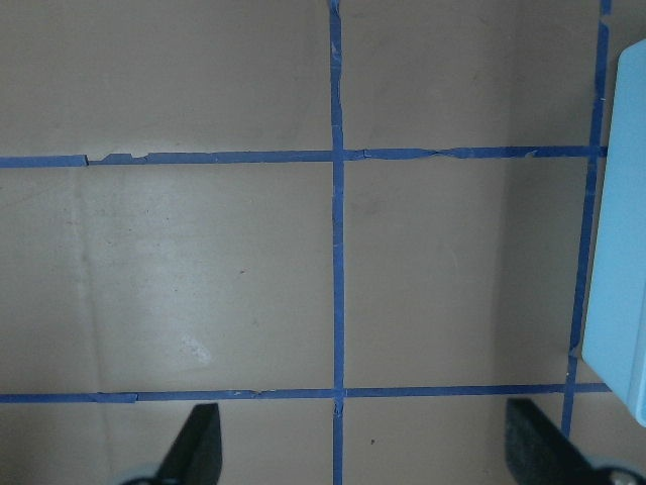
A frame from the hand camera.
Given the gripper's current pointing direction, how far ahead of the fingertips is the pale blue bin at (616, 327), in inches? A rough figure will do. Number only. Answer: 10
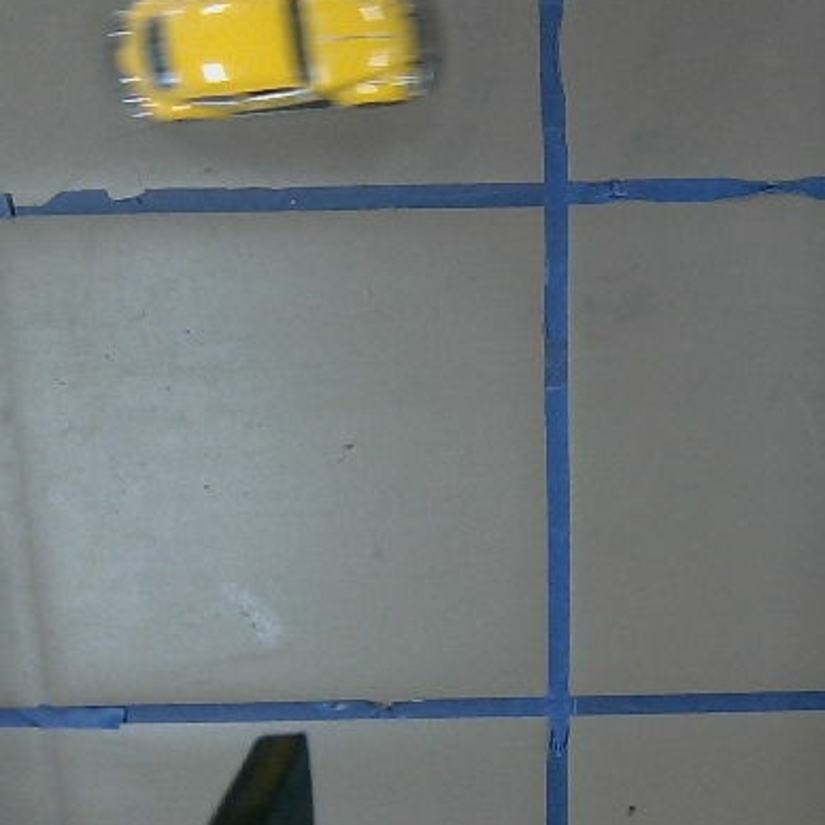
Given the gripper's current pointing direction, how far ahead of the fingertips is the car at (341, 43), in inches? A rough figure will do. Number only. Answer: 10
